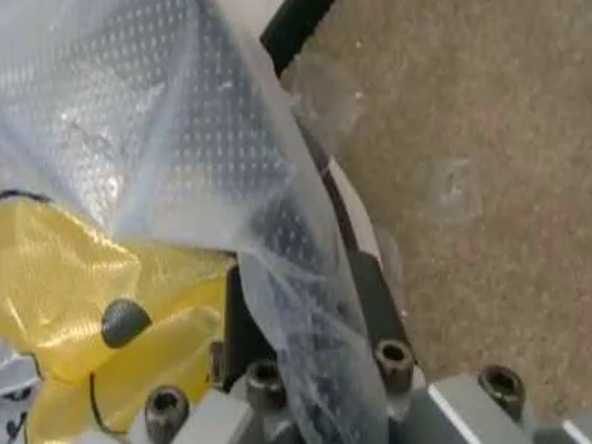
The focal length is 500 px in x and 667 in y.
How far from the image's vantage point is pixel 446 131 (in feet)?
1.459

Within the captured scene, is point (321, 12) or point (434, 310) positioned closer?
point (434, 310)

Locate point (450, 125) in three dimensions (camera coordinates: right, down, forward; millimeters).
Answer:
(130, -61, 443)

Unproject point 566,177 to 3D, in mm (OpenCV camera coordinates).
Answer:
(199, -24, 392)

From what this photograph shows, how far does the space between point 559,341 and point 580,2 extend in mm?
189

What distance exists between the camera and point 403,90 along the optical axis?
0.469 metres

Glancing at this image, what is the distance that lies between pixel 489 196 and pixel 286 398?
365 mm

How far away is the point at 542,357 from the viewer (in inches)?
15.31

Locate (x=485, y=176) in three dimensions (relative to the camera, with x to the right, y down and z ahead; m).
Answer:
(0.153, -0.028, 0.424)

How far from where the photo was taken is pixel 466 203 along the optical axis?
431 millimetres

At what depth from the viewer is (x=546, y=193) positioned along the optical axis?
398mm

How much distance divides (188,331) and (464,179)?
0.349m

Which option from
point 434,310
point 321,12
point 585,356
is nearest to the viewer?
point 585,356

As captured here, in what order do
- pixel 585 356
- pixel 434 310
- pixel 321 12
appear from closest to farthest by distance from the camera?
pixel 585 356
pixel 434 310
pixel 321 12

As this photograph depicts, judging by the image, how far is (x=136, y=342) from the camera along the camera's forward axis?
5.18 inches

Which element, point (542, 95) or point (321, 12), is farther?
point (321, 12)

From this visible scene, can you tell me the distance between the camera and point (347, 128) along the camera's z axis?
49.6 centimetres

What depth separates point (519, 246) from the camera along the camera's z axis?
15.96 inches

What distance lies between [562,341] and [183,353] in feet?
1.112

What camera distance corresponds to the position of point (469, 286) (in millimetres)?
423

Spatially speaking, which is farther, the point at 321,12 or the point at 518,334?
the point at 321,12

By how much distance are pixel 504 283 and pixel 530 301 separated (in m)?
0.021

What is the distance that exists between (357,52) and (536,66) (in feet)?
0.514
